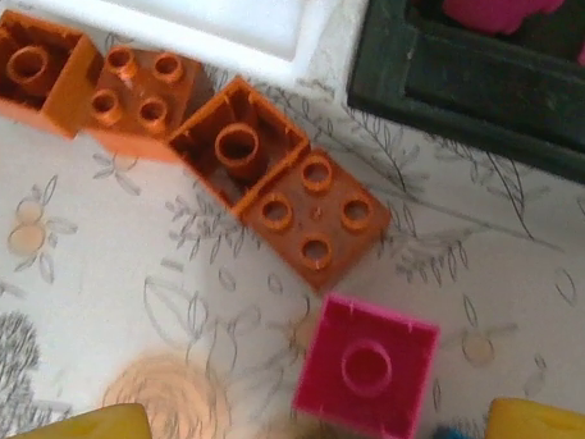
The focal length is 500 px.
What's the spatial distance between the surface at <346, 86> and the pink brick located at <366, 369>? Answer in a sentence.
The direct distance between the surface at <346, 86> and the pink brick located at <366, 369> works out to 78 mm.
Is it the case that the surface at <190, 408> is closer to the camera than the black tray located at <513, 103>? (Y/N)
N
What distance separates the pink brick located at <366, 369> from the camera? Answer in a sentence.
The camera's distance to the pink brick located at <366, 369> comes out to 129 mm.
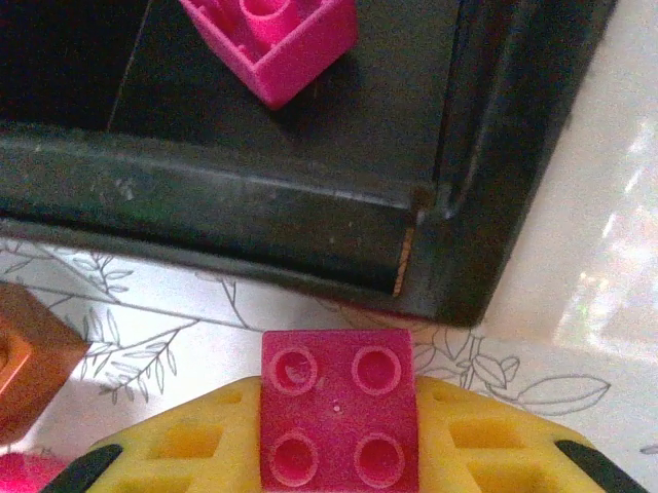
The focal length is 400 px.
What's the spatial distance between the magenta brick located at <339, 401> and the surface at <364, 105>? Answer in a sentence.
The direct distance between the magenta brick located at <339, 401> and the surface at <364, 105> works out to 77 mm.
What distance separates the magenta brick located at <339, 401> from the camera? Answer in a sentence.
The camera's distance to the magenta brick located at <339, 401> comes out to 78 mm.
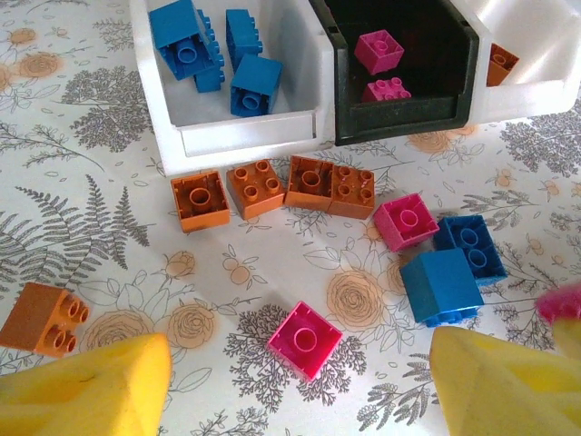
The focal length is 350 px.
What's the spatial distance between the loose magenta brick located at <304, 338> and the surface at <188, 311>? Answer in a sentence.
The direct distance between the loose magenta brick located at <304, 338> and the surface at <188, 311> works out to 73 mm.
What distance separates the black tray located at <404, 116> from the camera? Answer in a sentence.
The camera's distance to the black tray located at <404, 116> comes out to 272 mm.
